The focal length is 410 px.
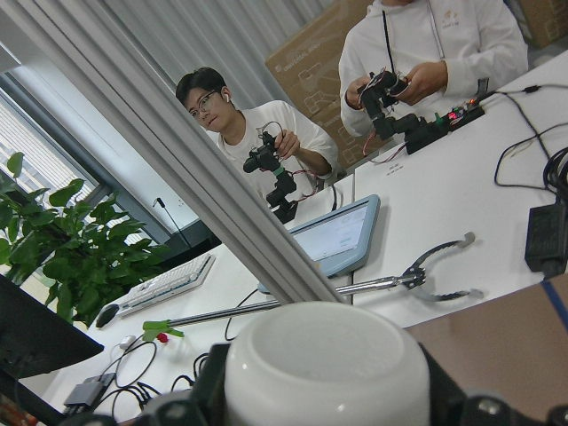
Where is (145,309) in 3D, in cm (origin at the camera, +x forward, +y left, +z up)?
(139.3, 47.2, -32.5)

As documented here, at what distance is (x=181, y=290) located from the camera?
1.295 metres

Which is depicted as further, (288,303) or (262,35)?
(262,35)

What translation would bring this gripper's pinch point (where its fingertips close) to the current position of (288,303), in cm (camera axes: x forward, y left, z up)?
(34.7, 0.8, -5.3)

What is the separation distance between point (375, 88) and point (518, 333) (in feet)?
2.596

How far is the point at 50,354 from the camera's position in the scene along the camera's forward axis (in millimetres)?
1011

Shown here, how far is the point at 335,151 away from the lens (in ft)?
5.296

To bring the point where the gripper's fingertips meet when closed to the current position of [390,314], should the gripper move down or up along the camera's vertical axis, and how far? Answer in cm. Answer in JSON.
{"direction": "down", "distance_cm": 11.2}

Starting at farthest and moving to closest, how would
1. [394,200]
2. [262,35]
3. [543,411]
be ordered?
[262,35] → [394,200] → [543,411]

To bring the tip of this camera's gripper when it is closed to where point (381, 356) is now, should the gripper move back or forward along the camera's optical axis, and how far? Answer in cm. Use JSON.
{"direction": "back", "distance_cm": 4.4}

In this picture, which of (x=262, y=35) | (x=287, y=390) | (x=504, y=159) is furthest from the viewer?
(x=262, y=35)

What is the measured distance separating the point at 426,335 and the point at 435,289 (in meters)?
0.170

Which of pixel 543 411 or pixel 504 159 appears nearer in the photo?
pixel 543 411

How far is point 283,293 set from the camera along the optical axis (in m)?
0.504

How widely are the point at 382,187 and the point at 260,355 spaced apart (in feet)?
3.084

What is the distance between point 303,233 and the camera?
1026 millimetres

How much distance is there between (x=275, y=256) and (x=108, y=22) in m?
0.286

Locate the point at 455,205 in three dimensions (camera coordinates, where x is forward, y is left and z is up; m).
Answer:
(0.796, -0.328, 0.015)

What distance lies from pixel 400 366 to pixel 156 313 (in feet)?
4.260

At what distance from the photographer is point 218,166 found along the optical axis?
16.62 inches

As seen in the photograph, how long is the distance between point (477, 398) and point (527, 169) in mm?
753

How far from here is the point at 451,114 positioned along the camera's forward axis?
3.365ft

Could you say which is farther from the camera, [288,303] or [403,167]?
[403,167]

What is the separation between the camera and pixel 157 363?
1.063 m

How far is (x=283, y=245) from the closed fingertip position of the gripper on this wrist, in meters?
0.304

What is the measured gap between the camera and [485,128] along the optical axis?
0.925 metres

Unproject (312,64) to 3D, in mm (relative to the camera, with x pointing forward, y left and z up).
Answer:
(2751, -180, 991)
